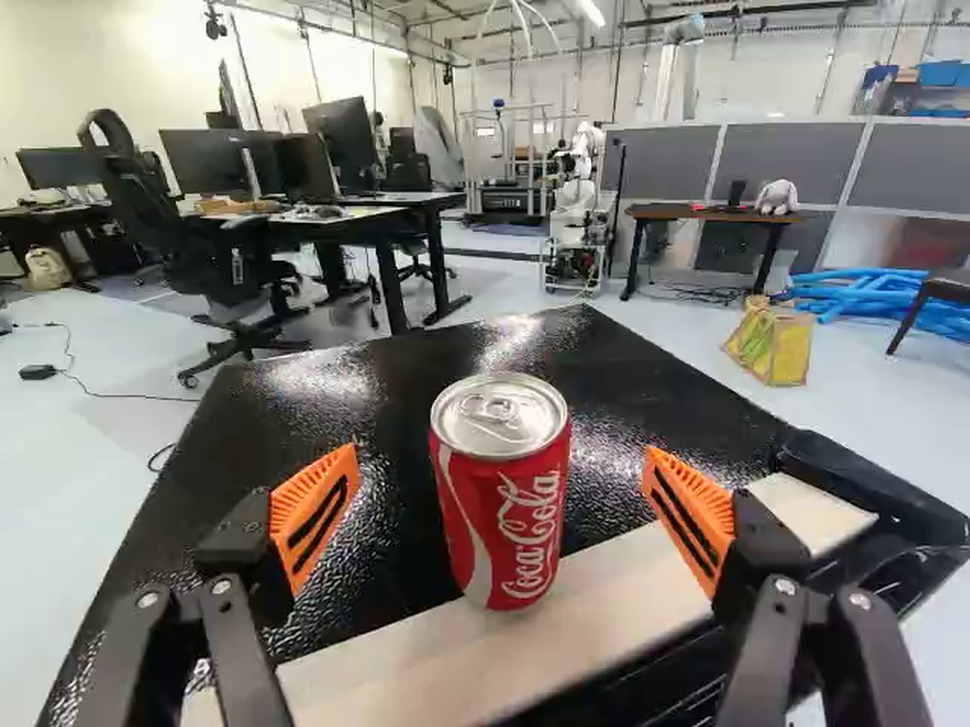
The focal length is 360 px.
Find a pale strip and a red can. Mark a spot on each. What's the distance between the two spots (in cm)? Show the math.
Pale strip: at (366, 683), depth ≈ 15.4 cm
Red can: at (523, 530), depth ≈ 14.2 cm
Difference across the image ≈ 9.8 cm
Depth difference = 15.4 - 14.2 = 1.2 cm
Straight-line distance = √(difference across the image² + depth difference²) = √(9.8² + 1.2²) = 9.9 cm
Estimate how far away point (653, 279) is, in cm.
310.0
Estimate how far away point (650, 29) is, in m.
5.42
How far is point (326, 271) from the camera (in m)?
3.11
